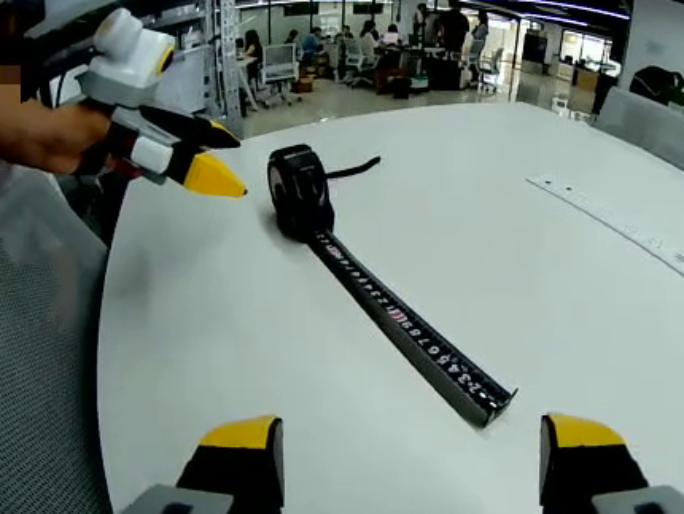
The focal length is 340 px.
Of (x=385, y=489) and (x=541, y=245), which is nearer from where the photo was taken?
(x=385, y=489)

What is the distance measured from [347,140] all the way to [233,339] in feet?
1.475

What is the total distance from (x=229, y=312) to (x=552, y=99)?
549.5cm

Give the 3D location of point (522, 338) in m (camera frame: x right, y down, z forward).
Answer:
(0.134, 0.063, 0.223)

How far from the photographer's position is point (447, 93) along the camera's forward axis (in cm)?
440.2

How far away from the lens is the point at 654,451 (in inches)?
4.79

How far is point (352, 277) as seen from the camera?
0.929 ft

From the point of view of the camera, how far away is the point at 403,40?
4.880 metres

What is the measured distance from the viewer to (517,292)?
26.1 cm

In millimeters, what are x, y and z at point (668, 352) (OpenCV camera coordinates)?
(273, 85, 176)

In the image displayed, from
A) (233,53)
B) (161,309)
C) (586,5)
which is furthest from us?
(586,5)

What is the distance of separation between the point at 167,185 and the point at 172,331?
1.145ft

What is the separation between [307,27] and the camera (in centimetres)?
521.1

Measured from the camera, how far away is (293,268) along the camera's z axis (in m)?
0.313

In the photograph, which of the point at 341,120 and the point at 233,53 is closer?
the point at 341,120

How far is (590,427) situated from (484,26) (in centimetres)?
630.8

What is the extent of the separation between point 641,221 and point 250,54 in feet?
15.380

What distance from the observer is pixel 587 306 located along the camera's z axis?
236 mm

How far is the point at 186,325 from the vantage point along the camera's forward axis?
264 millimetres

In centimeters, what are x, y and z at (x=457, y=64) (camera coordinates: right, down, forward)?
(164.1, -302.6, 439.4)

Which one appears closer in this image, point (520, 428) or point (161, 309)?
point (520, 428)

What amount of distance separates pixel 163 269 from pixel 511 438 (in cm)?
35.2

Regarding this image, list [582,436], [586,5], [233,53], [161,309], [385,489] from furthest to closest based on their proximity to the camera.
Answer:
[586,5]
[233,53]
[161,309]
[385,489]
[582,436]
